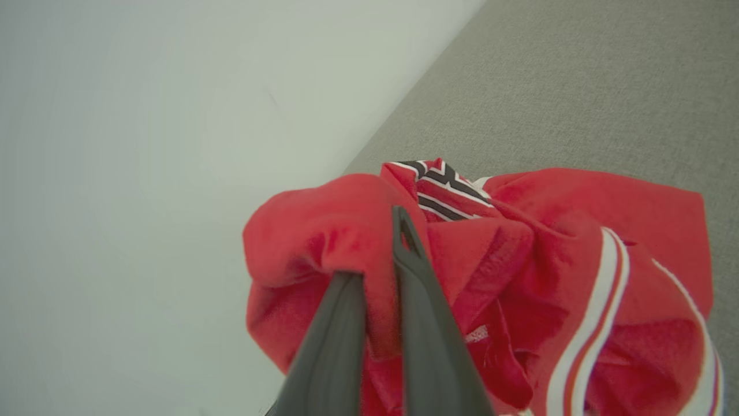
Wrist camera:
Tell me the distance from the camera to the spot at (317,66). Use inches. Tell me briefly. Maybe 16 inches.
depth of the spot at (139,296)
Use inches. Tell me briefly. Maybe 16 inches.
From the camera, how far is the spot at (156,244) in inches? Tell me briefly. It's roughly 15 inches from the lens.
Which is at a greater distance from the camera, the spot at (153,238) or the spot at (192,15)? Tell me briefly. The more distant is the spot at (153,238).
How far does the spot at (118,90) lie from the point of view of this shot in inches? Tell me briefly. Estimated at 11 inches.
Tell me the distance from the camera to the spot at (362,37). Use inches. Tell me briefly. It's roughly 16 inches from the lens.
